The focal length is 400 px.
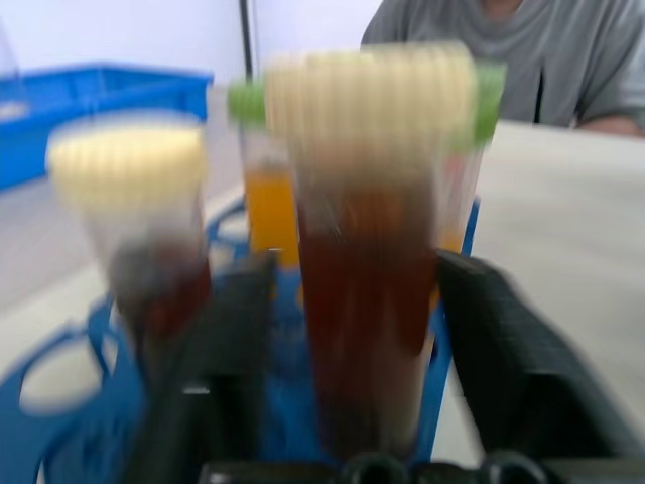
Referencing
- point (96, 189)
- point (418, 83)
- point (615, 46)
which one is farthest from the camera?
point (615, 46)

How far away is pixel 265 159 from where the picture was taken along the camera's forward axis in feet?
0.49

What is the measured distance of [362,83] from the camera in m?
0.06

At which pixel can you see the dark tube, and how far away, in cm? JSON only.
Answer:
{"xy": [367, 252], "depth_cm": 7.8}

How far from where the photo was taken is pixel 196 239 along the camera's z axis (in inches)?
4.21

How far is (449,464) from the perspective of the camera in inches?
2.22

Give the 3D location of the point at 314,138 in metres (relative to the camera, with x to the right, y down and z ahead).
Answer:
(-0.001, -0.018, 0.070)

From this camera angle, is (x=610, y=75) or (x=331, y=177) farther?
(x=610, y=75)

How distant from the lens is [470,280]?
78mm

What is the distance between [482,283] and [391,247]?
0.02 meters

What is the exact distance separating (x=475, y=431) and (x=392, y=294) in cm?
3.0

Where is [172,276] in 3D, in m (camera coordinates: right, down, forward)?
(-0.039, 0.009, 0.105)

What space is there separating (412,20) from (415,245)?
81.5cm

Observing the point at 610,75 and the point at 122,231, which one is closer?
the point at 122,231

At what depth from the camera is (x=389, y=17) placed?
0.79 meters

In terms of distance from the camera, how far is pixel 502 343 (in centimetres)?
6.5

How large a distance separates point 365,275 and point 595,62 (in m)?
0.79

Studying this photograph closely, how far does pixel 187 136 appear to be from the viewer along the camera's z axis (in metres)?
0.10
